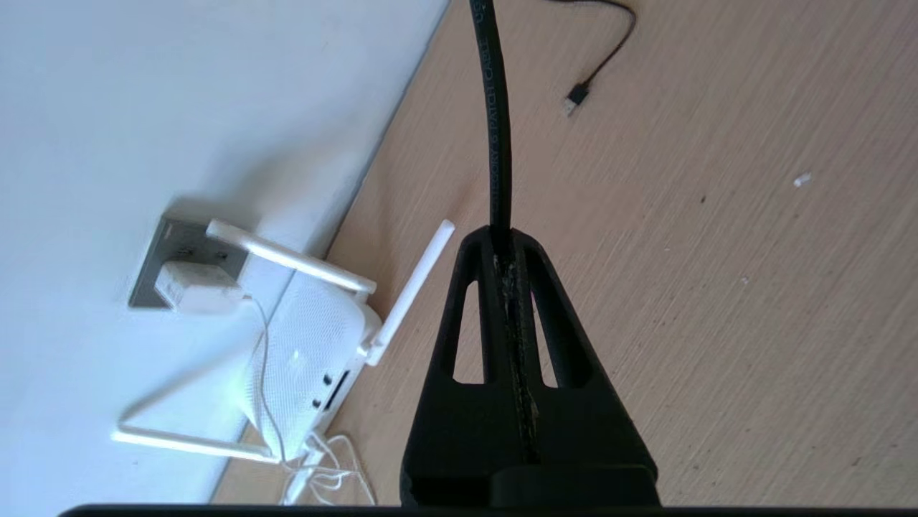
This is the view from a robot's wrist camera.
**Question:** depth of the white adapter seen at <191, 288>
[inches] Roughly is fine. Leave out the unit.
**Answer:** 15

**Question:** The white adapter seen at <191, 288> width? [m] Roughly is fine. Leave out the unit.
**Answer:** 0.05

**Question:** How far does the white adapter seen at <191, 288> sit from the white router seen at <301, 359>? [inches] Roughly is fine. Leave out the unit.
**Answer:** 5

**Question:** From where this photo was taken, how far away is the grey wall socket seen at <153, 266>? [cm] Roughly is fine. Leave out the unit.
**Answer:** 39

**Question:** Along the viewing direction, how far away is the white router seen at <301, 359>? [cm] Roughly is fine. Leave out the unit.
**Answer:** 48

